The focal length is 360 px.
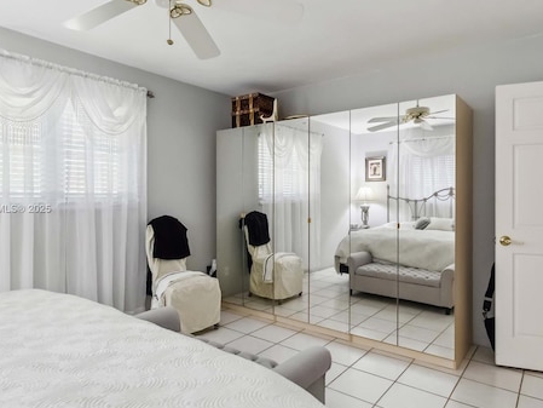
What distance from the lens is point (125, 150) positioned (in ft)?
11.5

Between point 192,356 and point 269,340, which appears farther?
point 269,340

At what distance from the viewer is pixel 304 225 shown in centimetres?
365

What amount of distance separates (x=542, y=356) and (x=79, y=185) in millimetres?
3908

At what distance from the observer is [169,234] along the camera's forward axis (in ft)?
12.0

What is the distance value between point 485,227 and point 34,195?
3707mm

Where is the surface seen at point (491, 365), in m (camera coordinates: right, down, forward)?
(1.71, 1.25, 2.76)

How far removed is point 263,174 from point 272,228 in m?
0.58

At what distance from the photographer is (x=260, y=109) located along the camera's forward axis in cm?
406

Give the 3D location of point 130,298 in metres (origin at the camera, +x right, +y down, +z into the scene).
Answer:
(-1.37, 0.92, 3.58)

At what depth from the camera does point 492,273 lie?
9.48ft

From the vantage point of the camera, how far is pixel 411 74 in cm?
343

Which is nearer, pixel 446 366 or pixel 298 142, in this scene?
pixel 446 366

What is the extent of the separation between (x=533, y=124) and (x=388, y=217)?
124cm

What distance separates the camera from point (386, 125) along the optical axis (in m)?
3.06

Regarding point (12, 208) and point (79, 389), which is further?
point (12, 208)

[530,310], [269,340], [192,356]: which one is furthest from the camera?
[269,340]

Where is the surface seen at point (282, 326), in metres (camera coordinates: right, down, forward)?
(0.12, 1.25, 3.70)

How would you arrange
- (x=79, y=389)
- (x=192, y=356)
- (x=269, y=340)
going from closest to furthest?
(x=79, y=389) → (x=192, y=356) → (x=269, y=340)

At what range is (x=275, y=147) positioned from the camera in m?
3.84

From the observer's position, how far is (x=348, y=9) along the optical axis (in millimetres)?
2473

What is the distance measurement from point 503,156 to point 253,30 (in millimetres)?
2125

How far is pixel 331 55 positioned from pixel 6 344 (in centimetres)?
306
